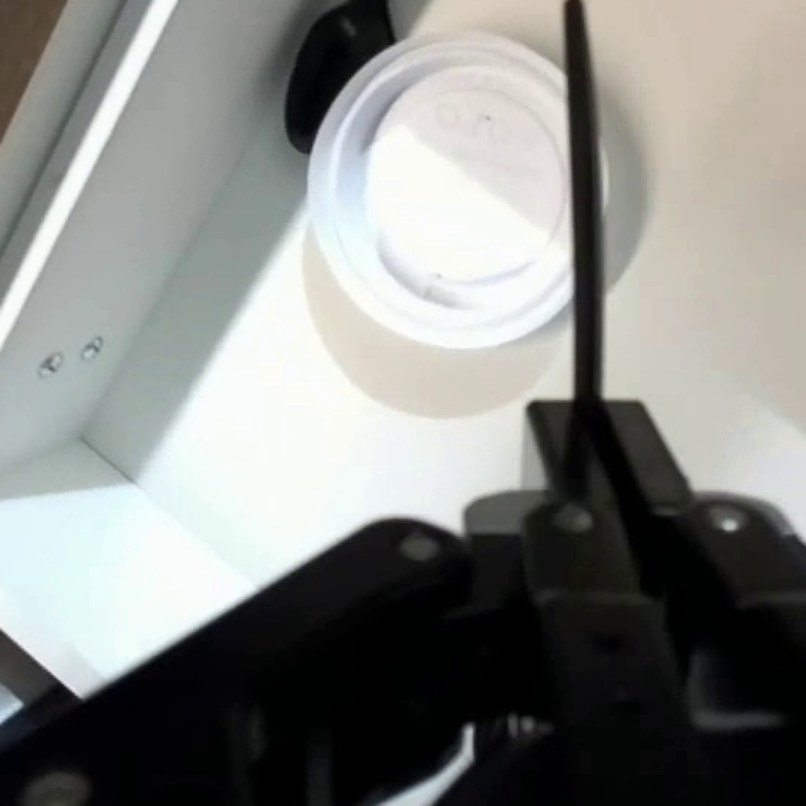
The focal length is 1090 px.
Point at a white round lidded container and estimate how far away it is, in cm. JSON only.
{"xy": [457, 188], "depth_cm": 33.4}
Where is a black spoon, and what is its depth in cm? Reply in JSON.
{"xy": [347, 52], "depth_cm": 33.4}
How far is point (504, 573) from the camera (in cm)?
12.3
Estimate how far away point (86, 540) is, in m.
0.36
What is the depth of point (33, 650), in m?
0.33
